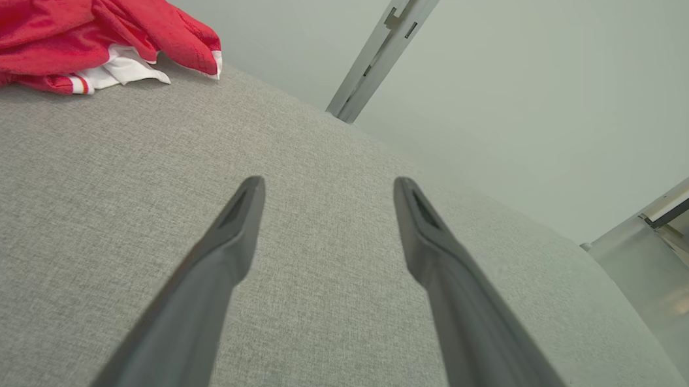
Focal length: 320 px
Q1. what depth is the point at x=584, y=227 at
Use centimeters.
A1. About 106.1 cm

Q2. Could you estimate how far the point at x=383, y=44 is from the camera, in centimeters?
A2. About 65.9 cm

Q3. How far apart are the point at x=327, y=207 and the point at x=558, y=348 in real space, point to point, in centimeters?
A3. About 27.3 cm

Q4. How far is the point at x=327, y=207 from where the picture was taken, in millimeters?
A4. About 285 mm

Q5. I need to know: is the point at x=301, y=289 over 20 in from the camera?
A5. No

